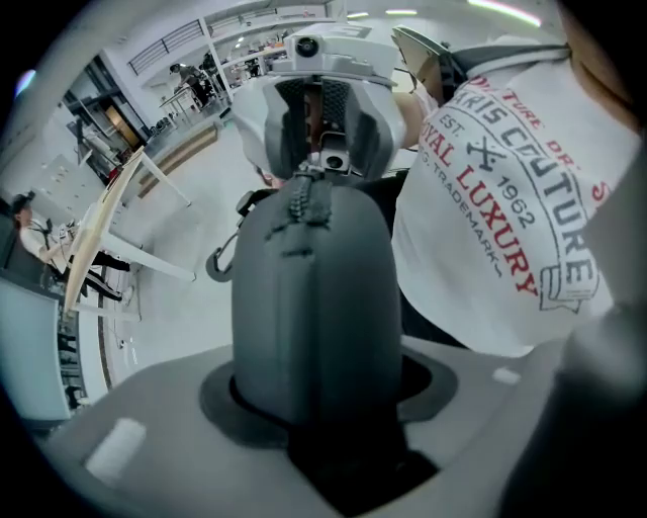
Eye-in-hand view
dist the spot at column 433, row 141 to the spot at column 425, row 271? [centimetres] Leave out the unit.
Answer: 22.4
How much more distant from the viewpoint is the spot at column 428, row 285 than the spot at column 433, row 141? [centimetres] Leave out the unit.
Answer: 9.8
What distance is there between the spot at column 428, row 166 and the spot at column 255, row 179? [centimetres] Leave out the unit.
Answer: 131.6
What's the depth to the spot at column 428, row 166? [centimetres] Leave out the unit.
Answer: 19.5
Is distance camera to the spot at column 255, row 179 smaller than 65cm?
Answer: no
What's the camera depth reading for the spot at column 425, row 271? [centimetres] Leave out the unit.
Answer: 26.2
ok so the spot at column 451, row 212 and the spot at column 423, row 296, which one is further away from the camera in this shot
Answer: spot at column 423, row 296
